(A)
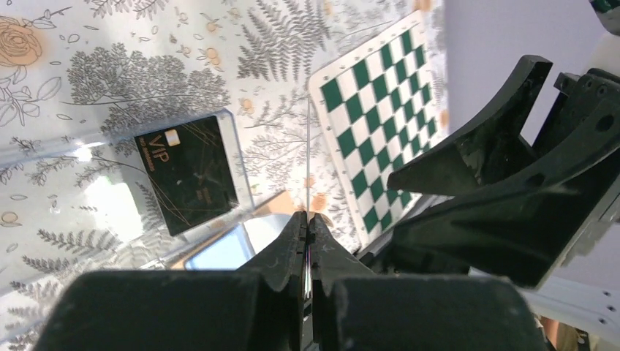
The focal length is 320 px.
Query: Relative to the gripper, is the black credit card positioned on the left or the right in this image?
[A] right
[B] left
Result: B
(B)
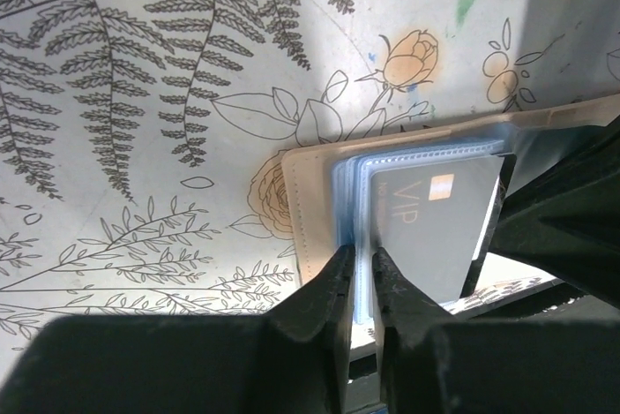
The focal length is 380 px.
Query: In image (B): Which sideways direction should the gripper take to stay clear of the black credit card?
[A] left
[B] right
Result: A
